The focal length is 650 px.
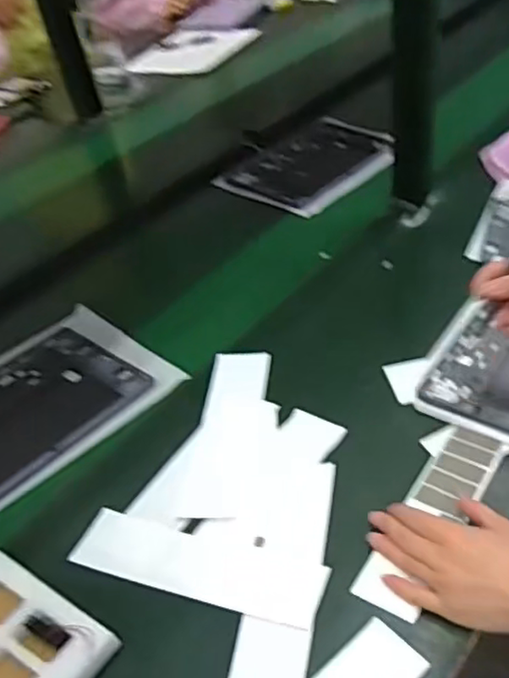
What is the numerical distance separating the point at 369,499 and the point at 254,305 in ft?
1.07

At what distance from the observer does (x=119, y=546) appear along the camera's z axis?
56.1cm

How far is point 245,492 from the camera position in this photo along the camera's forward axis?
1.964ft

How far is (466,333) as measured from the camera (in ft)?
2.34

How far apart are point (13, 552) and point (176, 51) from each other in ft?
4.12

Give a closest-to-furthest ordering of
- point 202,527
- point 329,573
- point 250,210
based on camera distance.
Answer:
point 329,573, point 202,527, point 250,210

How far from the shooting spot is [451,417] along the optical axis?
628 mm

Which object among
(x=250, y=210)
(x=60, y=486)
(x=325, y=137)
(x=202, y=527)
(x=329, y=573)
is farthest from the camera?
(x=325, y=137)

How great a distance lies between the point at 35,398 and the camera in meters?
0.74

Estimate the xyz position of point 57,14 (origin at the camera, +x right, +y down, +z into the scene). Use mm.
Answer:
(-303, -510, 1203)

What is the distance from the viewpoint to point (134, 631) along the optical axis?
0.50m

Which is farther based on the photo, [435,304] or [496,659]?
[435,304]

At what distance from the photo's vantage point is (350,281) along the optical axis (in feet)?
2.71

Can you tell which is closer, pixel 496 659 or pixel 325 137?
pixel 496 659

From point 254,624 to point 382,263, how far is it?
50.4 cm

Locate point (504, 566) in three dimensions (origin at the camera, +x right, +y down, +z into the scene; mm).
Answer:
(191, 174, 455)

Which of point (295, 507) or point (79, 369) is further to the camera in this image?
point (79, 369)

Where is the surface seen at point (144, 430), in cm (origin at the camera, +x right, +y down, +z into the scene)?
(-10.9, 9.6, 67.6)

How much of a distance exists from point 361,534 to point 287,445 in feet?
0.42

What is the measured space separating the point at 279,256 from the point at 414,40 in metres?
0.30

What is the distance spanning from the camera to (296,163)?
3.577ft

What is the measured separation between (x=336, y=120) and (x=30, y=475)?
826 millimetres

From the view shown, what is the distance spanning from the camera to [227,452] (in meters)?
0.64
